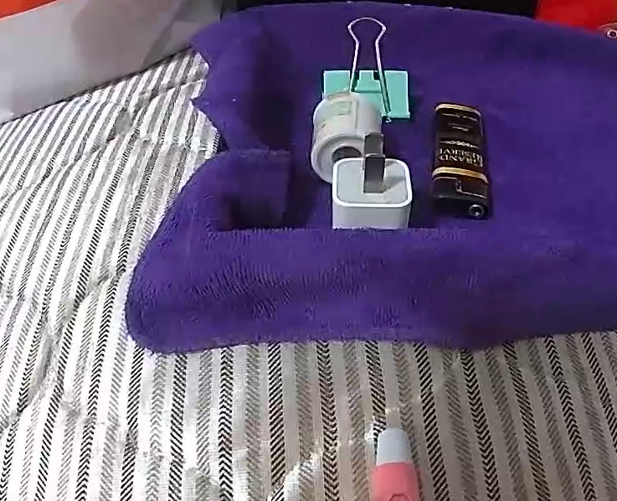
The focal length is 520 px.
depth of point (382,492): 11.5cm
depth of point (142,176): 23.7cm
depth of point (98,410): 15.5cm
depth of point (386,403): 15.0cm
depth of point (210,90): 21.8cm
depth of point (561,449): 13.6cm
